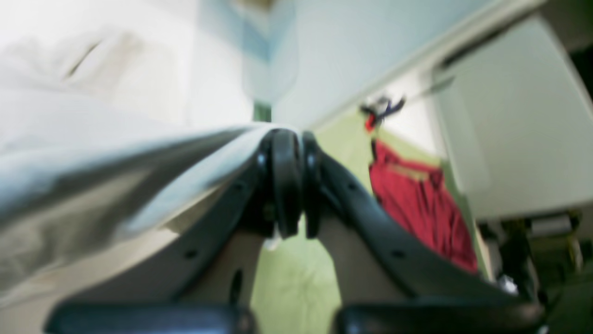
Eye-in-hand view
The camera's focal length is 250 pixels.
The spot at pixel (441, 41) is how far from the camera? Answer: About 9.6 in.
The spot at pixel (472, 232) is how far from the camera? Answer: About 37.7 in.
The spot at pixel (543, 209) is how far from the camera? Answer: About 34.1 in.
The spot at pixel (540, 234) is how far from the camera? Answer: About 54.6 in.
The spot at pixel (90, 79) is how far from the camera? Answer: About 12.6 in.
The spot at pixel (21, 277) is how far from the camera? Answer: About 8.3 in.
